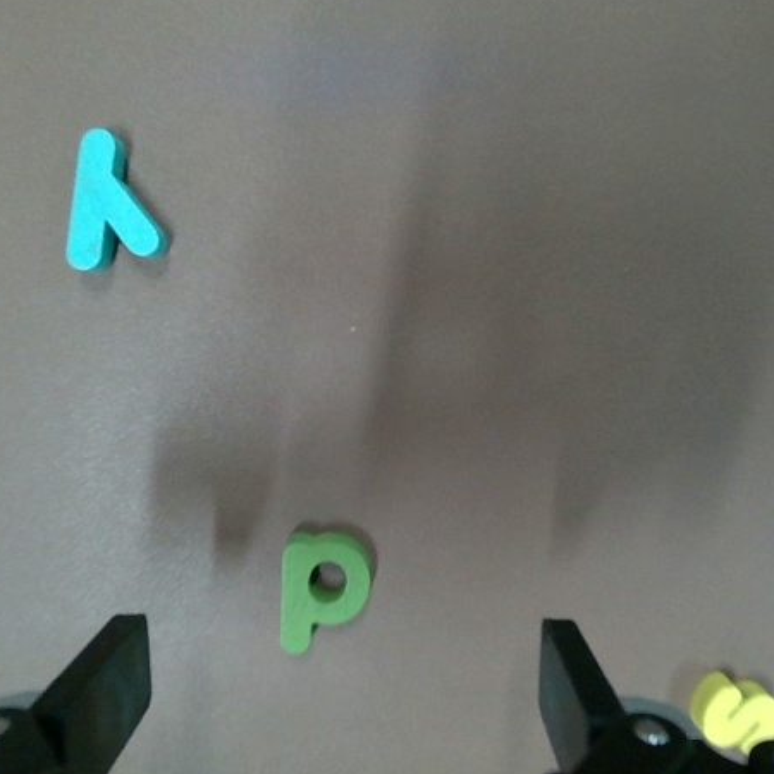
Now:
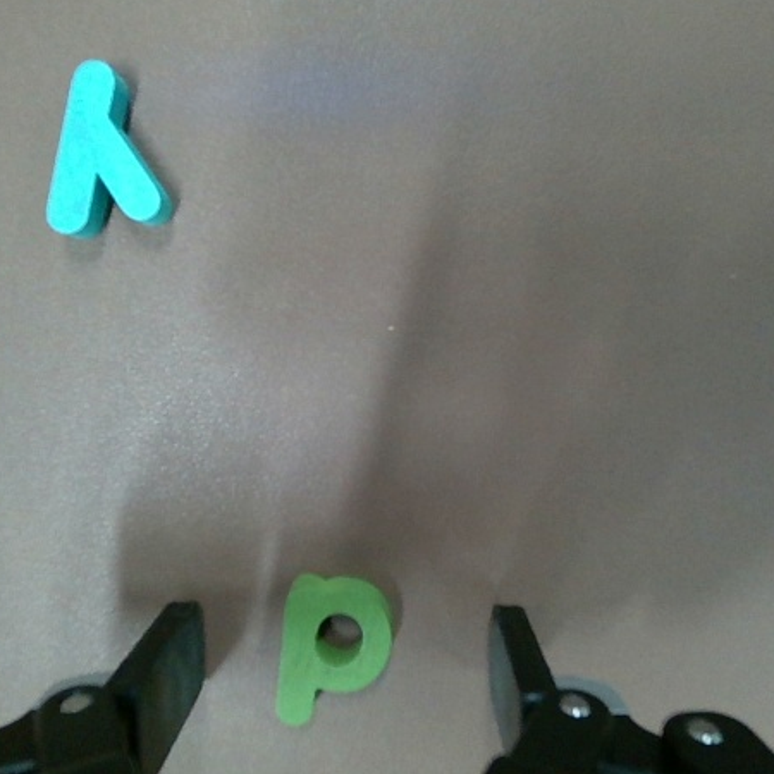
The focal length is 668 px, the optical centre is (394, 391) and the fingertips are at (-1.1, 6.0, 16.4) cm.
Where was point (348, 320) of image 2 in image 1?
[324, 324]
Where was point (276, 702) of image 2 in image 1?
[280, 635]
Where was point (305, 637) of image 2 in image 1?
[299, 582]
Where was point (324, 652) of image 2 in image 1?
[316, 593]
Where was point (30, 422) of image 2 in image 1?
[62, 425]
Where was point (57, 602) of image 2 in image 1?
[94, 570]
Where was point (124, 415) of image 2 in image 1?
[139, 414]
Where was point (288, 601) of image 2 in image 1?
[284, 553]
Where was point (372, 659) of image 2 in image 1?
[356, 596]
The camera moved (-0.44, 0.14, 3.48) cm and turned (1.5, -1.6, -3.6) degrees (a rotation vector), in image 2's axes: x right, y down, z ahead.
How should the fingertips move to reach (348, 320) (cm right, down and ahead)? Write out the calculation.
Match in image 1: (324, 324)
Lens distortion: small
Without the rotation = (324, 324) rotated by (-1.5, 1.6, 3.6) degrees = (347, 338)
Disparity in y = 338 - 320 = 18 px
Pixels from centre = 338 - 391 = -53 px
Depth = (focal length * move down - pixels from centre * move ahead) / disparity = (668 * 0.14 - (-53) * 3.48) / 18 = (93.52 - (-184.44)) / 18 = 277.96 / 18 = 15.4 cm
Right of the camera = (x - centre x) * depth / focal length = (348 - 394) * 15.4 / 668 = -1.1 cm
Down from the camera = (y - centre y) * depth / focal length = (320 - 391) * 15.4 / 668 = -1.6 cm
From the fingertips = (right, down, depth) - fingertips = (-1.1, -1.6, 15.4) - (-1.1, 6.0, 16.4) = (0.0, -7.6, -1.0) cm
Would closing now pinch that exact spot? no
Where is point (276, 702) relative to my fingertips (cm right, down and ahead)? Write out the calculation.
Match in image 1: (280, 635)
Lens distortion: small
Without the rotation = (280, 635) rotated by (-1.5, 1.6, 3.6) degrees = (282, 647)
Disparity in y = 647 - 702 = -55 px
Pixels from centre = 647 - 391 = 256 px
Depth = (focal length * move down - pixels from centre * move ahead) / disparity = (668 * 0.14 - 256 * 3.48) / (-55) = (93.52 - 890.88) / (-55) = -797.36 / (-55) = 14.5 cm
Right of the camera = (x - centre x) * depth / focal length = (276 - 394) * 14.5 / 668 = -2.6 cm
Down from the camera = (y - centre y) * depth / focal length = (702 - 391) * 14.5 / 668 = 6.8 cm
From the fingertips = (right, down, depth) - fingertips = (-2.6, 6.8, 14.5) - (-1.1, 6.0, 16.4) = (-1.5, 0.8, -1.9) cm
Would closing now pinch that exact spot? yes
